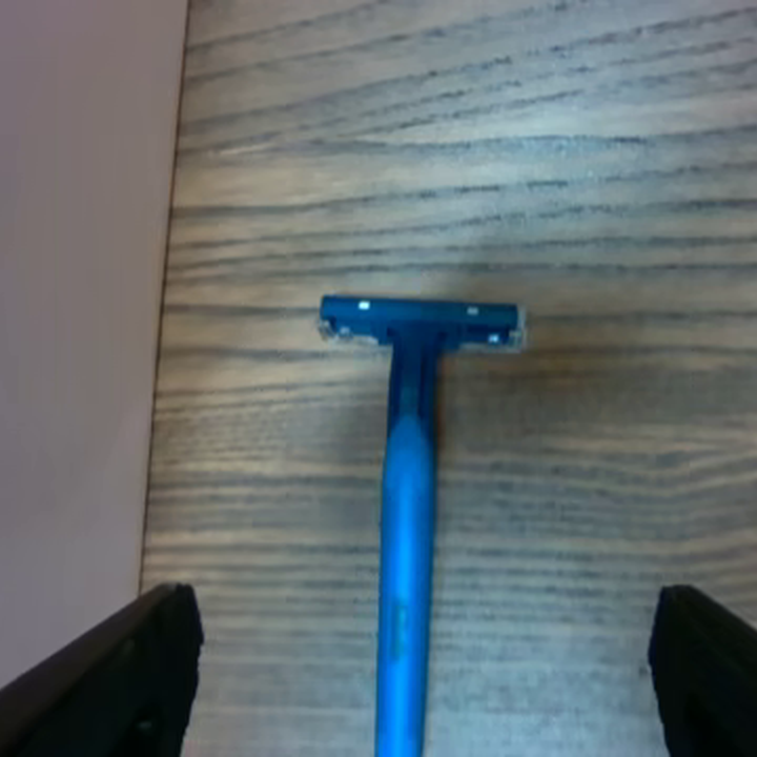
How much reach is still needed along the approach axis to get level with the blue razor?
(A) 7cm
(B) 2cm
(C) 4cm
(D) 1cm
(A)

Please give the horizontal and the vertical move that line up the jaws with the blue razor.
right by 0cm; up by 2cm

